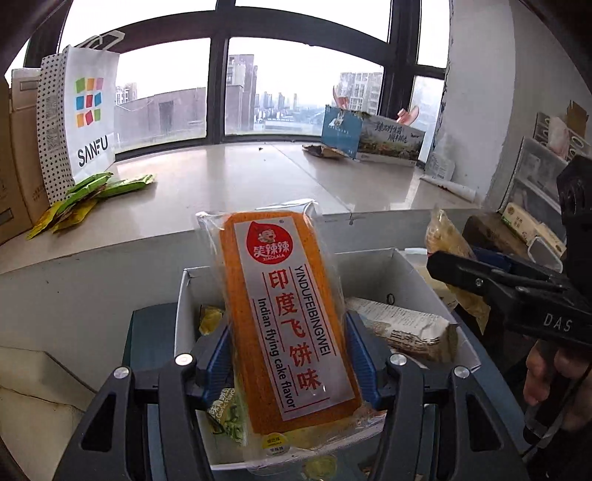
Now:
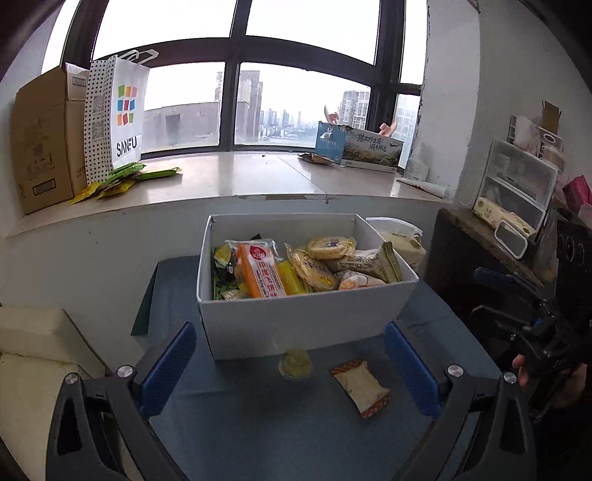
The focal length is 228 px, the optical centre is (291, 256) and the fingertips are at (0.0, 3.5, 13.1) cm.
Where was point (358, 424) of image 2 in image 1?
out of view
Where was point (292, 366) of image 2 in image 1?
[315, 467]
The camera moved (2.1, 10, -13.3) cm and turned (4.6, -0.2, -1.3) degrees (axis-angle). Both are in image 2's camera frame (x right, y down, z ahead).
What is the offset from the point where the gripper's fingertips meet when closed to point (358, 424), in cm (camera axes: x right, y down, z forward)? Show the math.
Same point in image 1: out of view, so can't triangulate
Depth ≈ 22.1 cm
Right of the camera ≈ 8.4 cm
Down from the camera ≈ 21.3 cm
Offset = (right, down, depth) - fingertips = (8.4, 21.3, 22.1) - (0.0, 3.5, 13.1) = (8.4, 17.8, 9.0) cm
Would closing now pinch that exact spot? no
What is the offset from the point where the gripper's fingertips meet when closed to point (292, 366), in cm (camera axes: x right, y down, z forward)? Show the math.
Same point in image 1: (315, 467)
Lens distortion: too large to triangulate
Depth ≈ 27.2 cm
Right of the camera ≈ 0.1 cm
Down from the camera ≈ 14.4 cm
Offset = (right, down, depth) - fingertips = (0.1, 14.4, 27.2) - (0.0, 3.5, 13.1) = (0.1, 10.9, 14.1) cm
Would closing now pinch that exact spot? no
